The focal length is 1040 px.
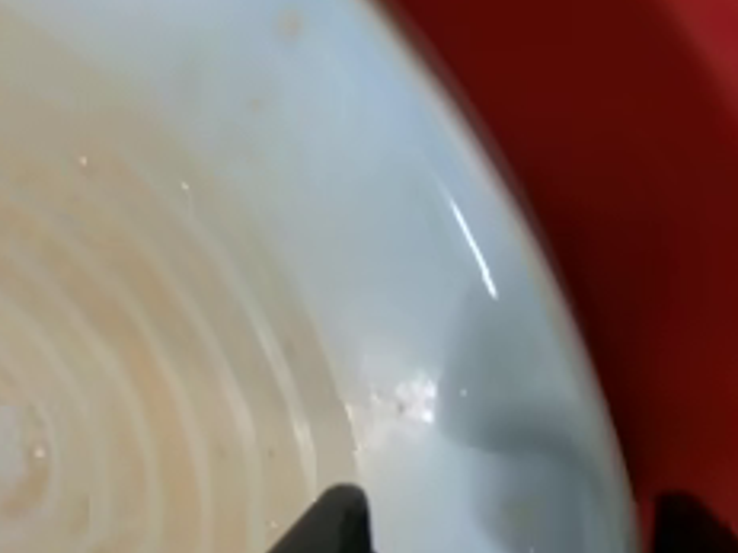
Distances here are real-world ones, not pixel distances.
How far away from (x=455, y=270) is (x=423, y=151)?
0.011m

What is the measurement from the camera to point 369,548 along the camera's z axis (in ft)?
0.315

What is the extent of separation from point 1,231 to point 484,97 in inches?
2.18

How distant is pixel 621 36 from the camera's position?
87mm

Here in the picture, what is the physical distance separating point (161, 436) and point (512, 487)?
39 millimetres

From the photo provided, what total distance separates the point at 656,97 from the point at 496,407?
0.032 metres

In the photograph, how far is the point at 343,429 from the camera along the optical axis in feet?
0.353

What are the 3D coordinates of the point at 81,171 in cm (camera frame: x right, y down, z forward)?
(-2.8, -1.1, 10.8)

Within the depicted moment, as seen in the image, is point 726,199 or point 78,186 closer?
point 726,199

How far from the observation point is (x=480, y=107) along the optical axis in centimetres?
9.4

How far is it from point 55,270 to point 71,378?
13 millimetres

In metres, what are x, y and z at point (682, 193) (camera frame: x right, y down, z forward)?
(0.028, -0.007, 0.090)

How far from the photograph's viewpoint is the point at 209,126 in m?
0.100

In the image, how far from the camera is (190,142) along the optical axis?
3.99 inches

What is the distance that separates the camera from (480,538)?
4.21 inches

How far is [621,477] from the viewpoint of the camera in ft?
0.321

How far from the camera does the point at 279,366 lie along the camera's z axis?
0.107m

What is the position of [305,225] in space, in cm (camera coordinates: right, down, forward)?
(-0.6, -0.5, 10.0)
